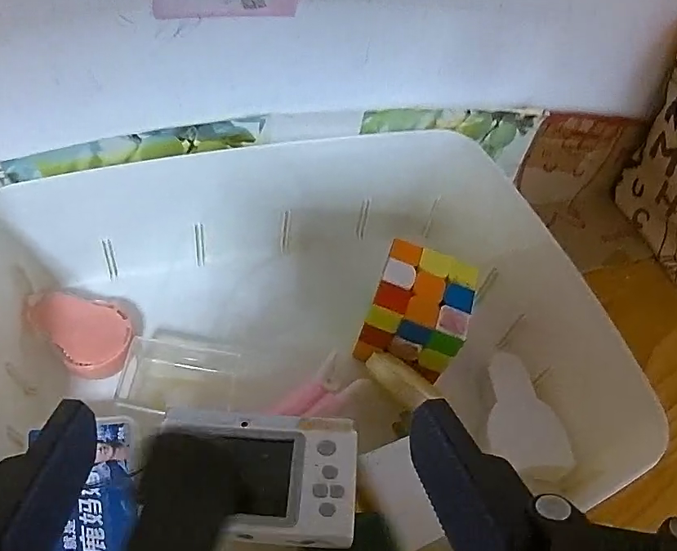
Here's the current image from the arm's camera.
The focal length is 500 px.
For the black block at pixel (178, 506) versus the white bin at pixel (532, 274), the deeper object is the white bin.
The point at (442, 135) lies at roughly 31.9 centimeters from the camera.
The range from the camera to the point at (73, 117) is 22.2 centimeters.
